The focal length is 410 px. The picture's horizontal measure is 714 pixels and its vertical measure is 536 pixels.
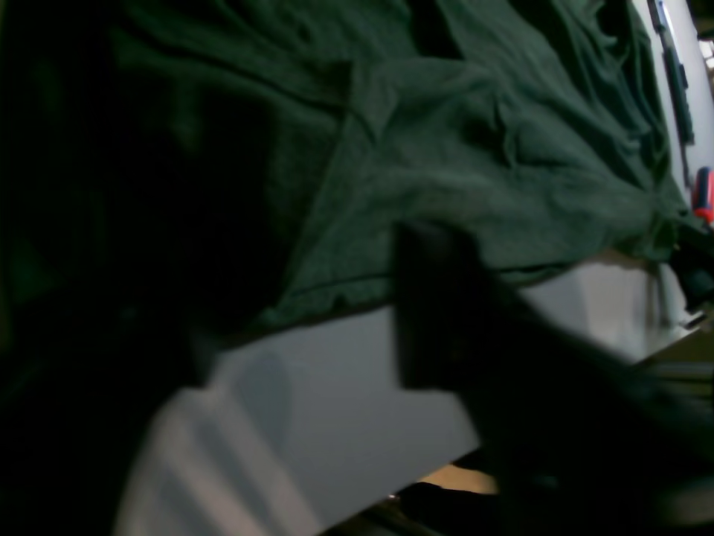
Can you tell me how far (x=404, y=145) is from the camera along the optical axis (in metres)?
0.19

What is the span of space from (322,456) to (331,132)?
0.12 m

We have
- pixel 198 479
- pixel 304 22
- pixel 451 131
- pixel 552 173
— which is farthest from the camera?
pixel 552 173

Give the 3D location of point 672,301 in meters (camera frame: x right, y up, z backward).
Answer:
(0.357, -0.039, -0.495)

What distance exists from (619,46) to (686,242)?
21.4cm

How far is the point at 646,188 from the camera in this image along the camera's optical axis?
0.45 metres

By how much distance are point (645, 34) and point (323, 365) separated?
1.803ft

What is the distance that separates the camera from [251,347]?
0.13m

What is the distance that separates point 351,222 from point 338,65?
0.06 meters

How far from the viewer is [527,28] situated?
0.30m

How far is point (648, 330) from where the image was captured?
1.384 feet

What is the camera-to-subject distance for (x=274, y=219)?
12.5 cm

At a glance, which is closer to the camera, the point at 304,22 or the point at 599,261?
the point at 304,22

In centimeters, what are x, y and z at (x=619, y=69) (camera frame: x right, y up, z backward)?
(26.4, 20.1, -43.7)

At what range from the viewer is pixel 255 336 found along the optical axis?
5.22 inches

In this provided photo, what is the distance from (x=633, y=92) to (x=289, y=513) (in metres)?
0.53

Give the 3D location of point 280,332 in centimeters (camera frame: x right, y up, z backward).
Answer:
(-2.7, -2.3, -13.9)

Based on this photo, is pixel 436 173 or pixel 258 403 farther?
pixel 436 173

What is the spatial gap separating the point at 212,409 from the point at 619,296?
0.37 metres

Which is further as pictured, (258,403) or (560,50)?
(560,50)

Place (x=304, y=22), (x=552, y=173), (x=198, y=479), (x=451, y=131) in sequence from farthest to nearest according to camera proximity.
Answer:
1. (x=552, y=173)
2. (x=451, y=131)
3. (x=304, y=22)
4. (x=198, y=479)

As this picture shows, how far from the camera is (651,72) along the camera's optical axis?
48.9cm

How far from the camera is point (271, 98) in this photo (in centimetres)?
12.5
